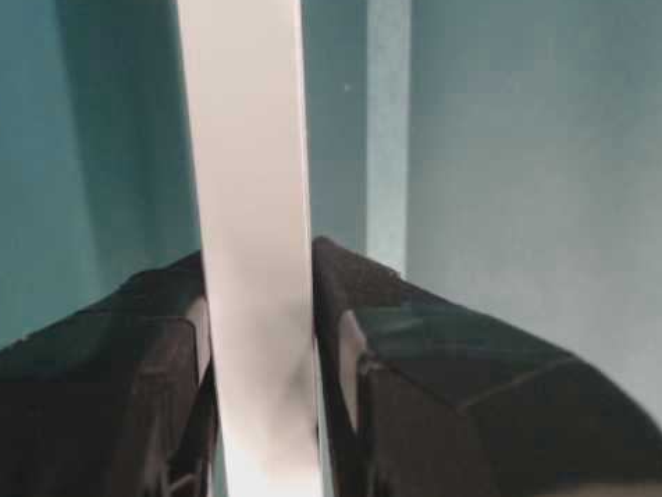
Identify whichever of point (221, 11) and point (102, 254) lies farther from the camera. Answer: Point (102, 254).
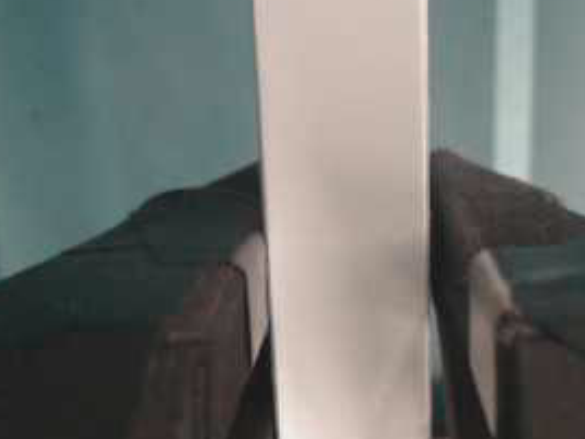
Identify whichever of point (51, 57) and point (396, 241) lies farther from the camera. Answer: Point (51, 57).
